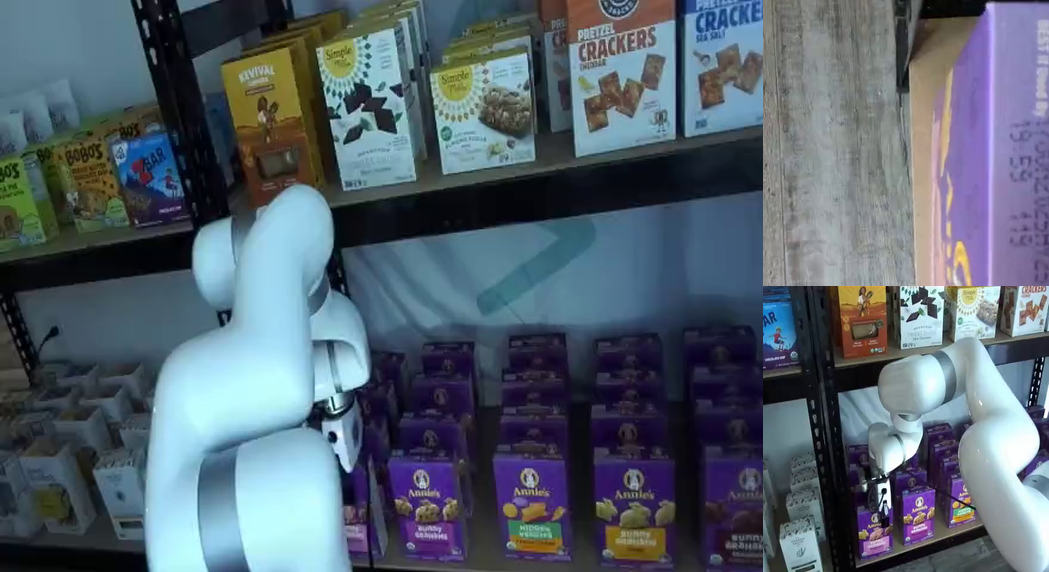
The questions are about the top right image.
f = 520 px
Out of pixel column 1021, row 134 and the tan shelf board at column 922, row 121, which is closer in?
Pixel column 1021, row 134.
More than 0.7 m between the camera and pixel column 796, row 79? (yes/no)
No.
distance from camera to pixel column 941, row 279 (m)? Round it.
0.18 m.
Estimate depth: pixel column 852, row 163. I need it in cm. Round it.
37 cm.
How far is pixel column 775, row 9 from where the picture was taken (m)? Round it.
0.37 m.
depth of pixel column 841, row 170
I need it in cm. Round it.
37 cm.
